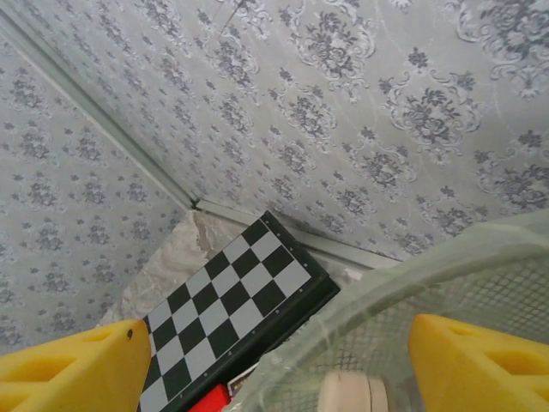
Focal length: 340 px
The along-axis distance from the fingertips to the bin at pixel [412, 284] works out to 2 cm.
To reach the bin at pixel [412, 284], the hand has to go right.
